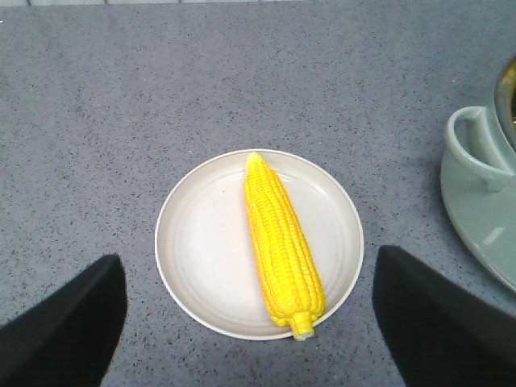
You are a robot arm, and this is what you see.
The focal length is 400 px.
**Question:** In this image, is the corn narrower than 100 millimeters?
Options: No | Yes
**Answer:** Yes

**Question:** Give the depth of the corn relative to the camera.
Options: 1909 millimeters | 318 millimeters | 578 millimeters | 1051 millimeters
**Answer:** 318 millimeters

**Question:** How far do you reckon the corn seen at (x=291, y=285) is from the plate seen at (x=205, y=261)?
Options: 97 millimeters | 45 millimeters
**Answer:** 97 millimeters

